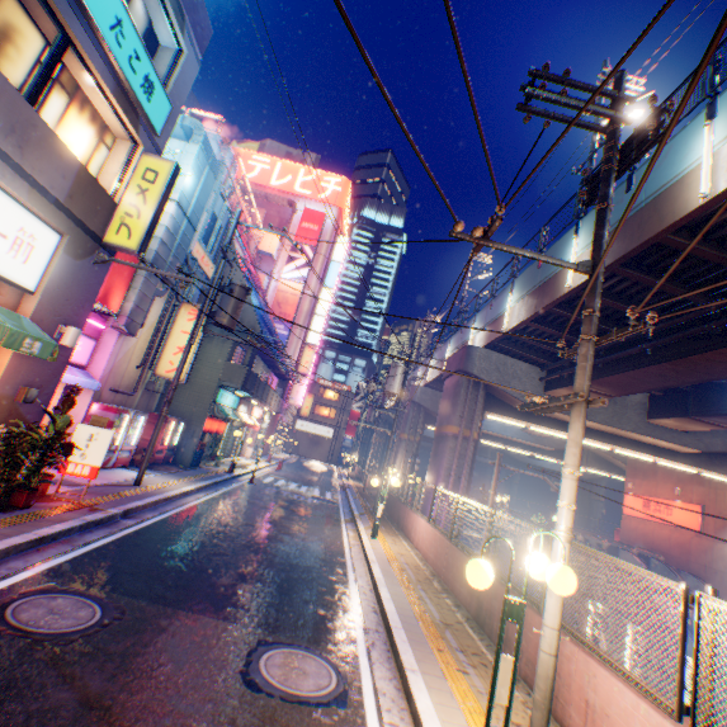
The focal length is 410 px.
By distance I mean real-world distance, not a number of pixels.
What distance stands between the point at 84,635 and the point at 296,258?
41961 mm

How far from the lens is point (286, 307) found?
141ft

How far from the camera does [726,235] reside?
9.39m

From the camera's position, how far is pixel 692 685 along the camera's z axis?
3.78 metres

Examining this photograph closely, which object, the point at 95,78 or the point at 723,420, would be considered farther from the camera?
the point at 723,420

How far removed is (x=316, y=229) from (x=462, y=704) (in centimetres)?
4463

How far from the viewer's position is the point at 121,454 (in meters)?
14.7

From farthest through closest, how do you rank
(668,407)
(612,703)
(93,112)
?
1. (668,407)
2. (93,112)
3. (612,703)

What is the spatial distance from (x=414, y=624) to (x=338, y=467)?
53.0 m

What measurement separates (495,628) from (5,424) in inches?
383

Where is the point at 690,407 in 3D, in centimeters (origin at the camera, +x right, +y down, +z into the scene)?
(1457, 193, 1810)

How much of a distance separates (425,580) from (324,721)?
661cm

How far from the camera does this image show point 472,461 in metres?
21.0

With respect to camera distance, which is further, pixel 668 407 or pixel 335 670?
pixel 668 407

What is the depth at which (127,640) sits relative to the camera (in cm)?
520

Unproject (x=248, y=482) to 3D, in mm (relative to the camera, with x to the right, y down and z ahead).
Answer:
(-5944, 6077, 21149)

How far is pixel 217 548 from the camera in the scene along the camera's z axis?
9.57m

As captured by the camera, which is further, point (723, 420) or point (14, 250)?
point (723, 420)

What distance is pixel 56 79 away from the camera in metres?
7.60

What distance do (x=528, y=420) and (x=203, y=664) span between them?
64.5 ft

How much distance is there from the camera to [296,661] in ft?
18.8

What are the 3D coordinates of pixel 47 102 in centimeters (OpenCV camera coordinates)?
(-601, -499, 756)

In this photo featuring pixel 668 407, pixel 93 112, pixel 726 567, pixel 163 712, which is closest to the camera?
pixel 163 712
